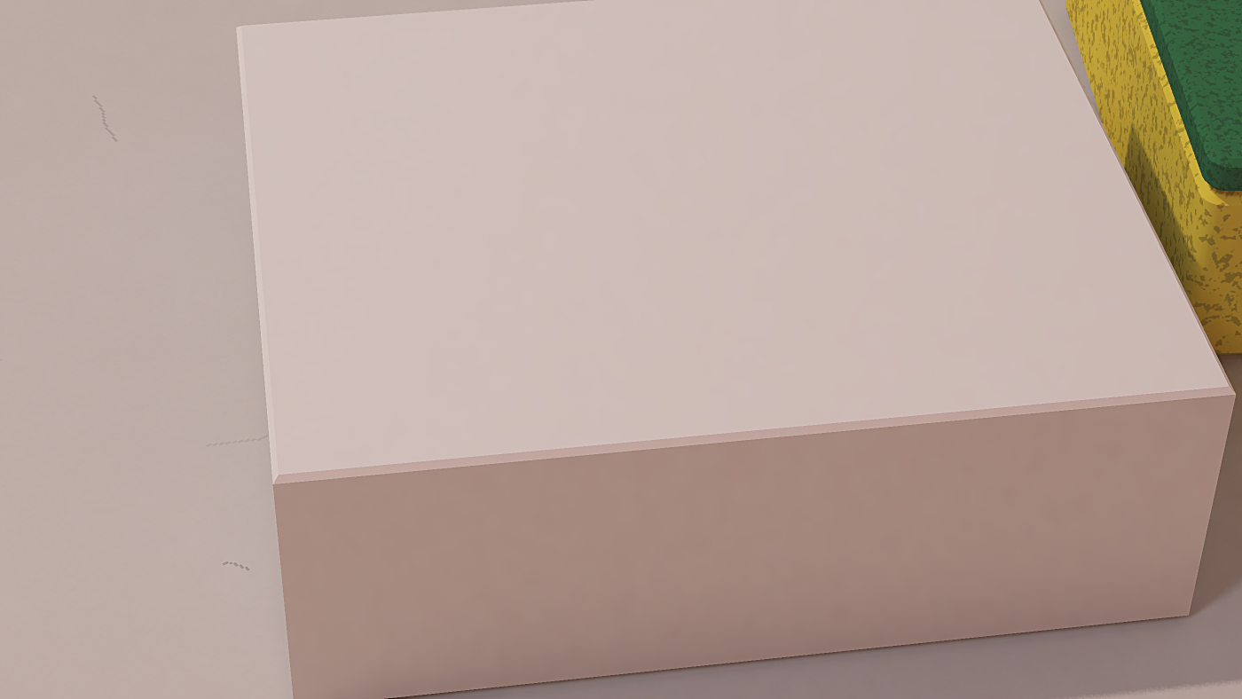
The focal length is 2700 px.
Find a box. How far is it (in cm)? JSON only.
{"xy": [708, 340], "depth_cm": 35.8}
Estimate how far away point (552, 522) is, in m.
0.349
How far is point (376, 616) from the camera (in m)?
0.355
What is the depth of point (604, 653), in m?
0.366
